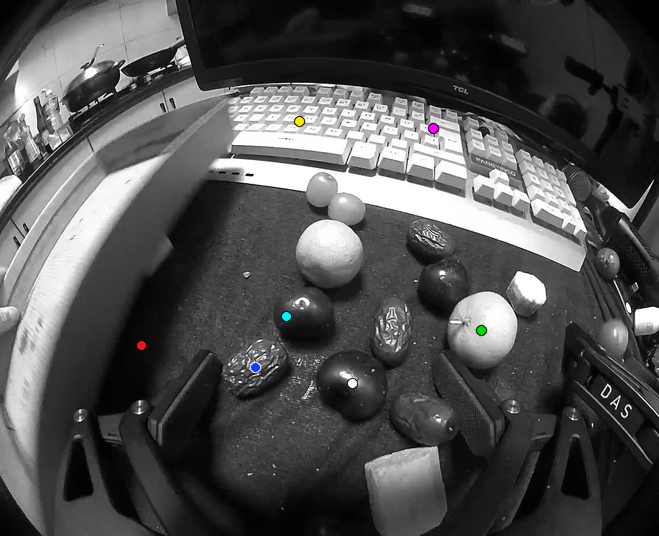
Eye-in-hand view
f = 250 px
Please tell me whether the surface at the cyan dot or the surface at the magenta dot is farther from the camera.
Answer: The surface at the magenta dot.
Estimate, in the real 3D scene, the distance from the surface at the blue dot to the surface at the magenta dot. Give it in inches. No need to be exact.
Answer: Approximately 9 inches.
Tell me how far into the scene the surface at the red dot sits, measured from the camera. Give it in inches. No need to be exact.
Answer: Approximately 4 inches.
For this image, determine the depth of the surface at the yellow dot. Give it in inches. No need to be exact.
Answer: Approximately 8 inches.
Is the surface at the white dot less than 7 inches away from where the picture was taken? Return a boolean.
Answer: True
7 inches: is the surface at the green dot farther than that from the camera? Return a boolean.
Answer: False
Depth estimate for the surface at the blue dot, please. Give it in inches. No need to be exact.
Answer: Approximately 4 inches.
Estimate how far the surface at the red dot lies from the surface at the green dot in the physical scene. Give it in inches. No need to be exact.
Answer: Approximately 7 inches.
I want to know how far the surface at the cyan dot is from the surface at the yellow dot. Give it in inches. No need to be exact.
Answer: Approximately 8 inches.
